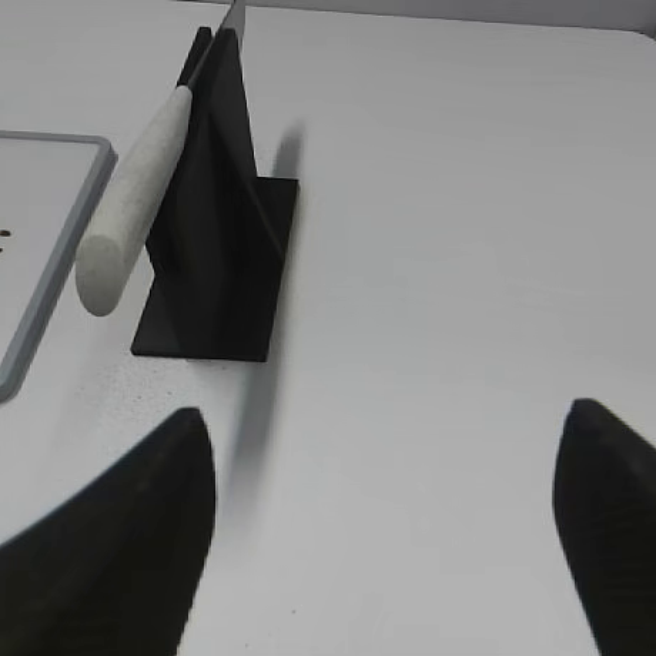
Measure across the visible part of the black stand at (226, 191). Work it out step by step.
Real span ≈ 16.6 cm
Opposite edges: (196, 356), (244, 93)
Apparent span = √((244 - 196)² + (356 - 93)²) = 267 px
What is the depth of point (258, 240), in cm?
43.6
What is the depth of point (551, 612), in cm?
33.1
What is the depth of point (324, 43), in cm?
60.9
